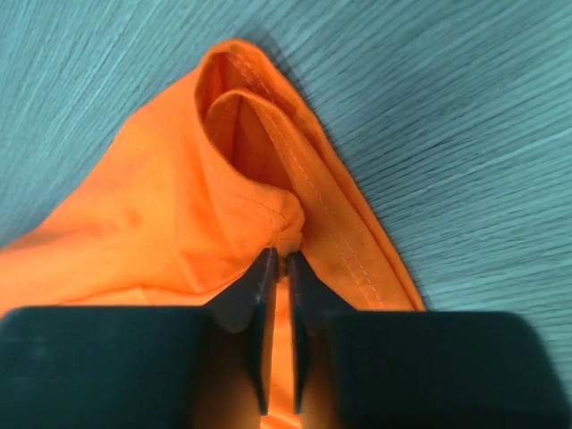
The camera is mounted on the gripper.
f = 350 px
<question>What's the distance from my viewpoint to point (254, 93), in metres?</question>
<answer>0.126 metres</answer>
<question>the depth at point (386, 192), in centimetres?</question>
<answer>12.6 centimetres</answer>
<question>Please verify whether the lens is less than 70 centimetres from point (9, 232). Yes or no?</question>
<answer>yes</answer>
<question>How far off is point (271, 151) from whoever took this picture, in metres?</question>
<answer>0.137 metres</answer>
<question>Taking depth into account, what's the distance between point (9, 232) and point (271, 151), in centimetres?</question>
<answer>29.1 centimetres</answer>
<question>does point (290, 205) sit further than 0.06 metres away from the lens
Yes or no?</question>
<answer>yes</answer>
